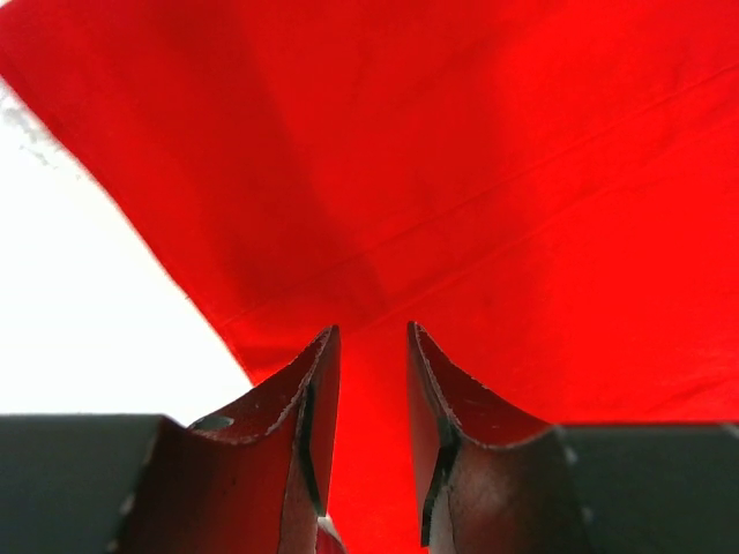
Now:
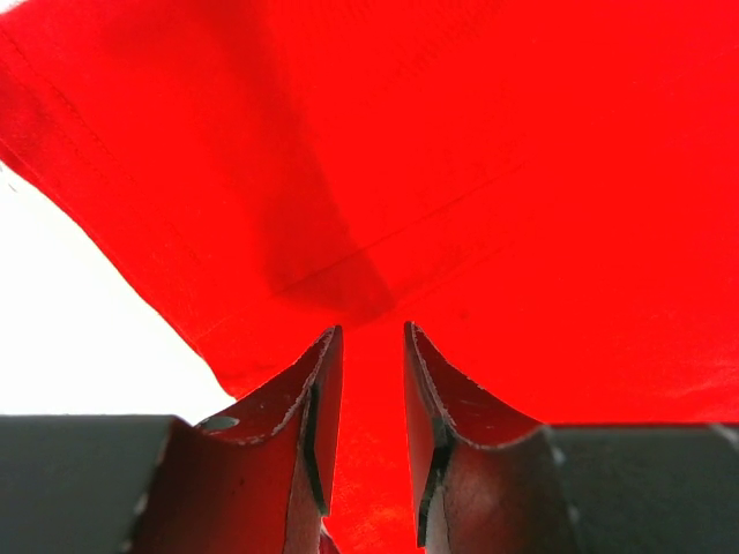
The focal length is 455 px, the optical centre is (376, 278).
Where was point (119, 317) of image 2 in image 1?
[141, 301]
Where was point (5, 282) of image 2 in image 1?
[21, 260]
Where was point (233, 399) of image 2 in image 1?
[248, 386]
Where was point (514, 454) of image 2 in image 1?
on the gripper
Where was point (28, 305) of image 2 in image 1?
[43, 286]
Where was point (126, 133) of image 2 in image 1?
[175, 107]
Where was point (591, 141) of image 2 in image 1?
[616, 139]
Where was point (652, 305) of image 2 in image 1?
[657, 296]
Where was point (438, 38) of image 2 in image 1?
[489, 34]
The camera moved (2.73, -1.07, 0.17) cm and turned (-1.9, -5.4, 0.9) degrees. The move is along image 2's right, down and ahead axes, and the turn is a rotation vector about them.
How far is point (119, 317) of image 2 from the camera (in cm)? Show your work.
Match in image 1: (141, 301)
Lens distortion: small
With the camera's turn undone = (141, 301) rotated by (1.9, 5.4, -0.9) degrees = (193, 288)
Shift in x = 193 - 119 = 74 px
Pixels from centre = 193 - 376 = -183 px
Depth = (focal length · move right - pixels from centre · move ahead) / shift = (455 · 2.73 - (-183) · 0.17) / 74 = (1242.15 - (-31.11)) / 74 = 1273.26 / 74 = 17.2 cm
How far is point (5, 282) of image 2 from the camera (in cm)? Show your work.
Match in image 1: (21, 260)
Lens distortion: small
With the camera's turn undone = (21, 260) rotated by (1.9, 5.4, -0.9) degrees = (85, 251)
Shift in x = 85 - 5 = 80 px
Pixels from centre = 85 - 376 = -291 px
Depth = (focal length · move right - pixels from centre · move ahead) / shift = (455 · 2.73 - (-291) · 0.17) / 80 = (1242.15 - (-49.47)) / 80 = 1291.62 / 80 = 16.1 cm
